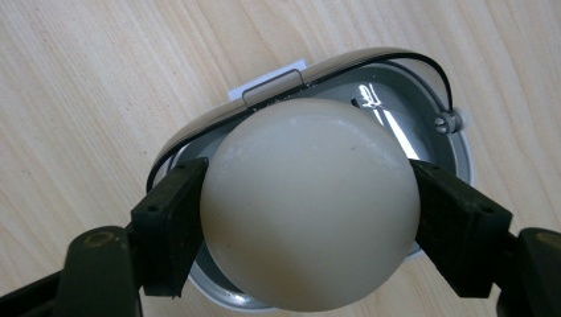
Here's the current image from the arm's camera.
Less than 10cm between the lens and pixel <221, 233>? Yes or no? yes
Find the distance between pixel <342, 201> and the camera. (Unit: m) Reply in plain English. In camera coordinates, pixel <342, 201> has a depth of 0.076m.
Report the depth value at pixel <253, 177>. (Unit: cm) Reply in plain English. Pixel <253, 177> appears at a camera distance of 7.7cm.
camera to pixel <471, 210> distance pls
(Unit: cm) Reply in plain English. Seen from the camera, pixel <471, 210> lies at a depth of 6.6cm.
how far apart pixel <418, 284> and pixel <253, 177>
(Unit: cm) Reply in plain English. The real-world distance between pixel <418, 284> and pixel <253, 177> is approximately 15.9cm.
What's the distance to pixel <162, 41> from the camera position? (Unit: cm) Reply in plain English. The distance from the camera to pixel <162, 41> is 15.3cm.
